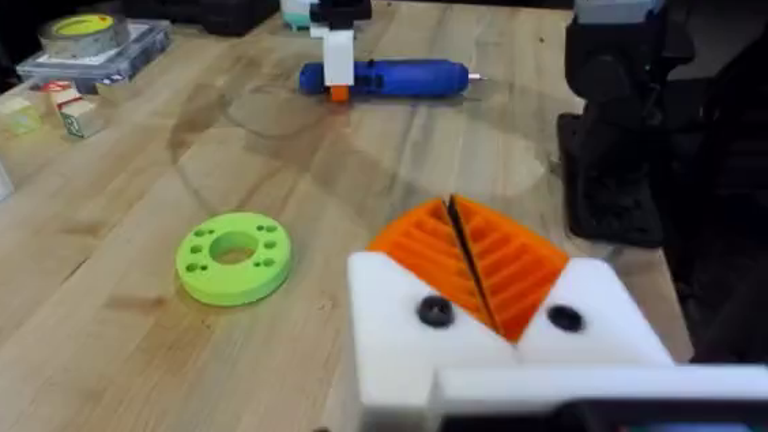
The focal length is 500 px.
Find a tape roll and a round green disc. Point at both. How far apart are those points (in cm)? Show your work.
Tape roll: at (82, 36), depth ≈ 64.9 cm
Round green disc: at (233, 252), depth ≈ 40.1 cm
Gap across the image ≈ 35.2 cm
Depth gap = 64.9 − 40.1 = 24.8 cm
Total distance = √(gap across the image² + depth gap²) = √(35.2² + 24.8²) = 43.1 cm
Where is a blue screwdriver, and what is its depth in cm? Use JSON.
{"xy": [411, 78], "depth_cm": 58.2}
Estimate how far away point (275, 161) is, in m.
0.512
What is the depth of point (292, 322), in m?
0.350
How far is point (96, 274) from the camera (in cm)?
39.4
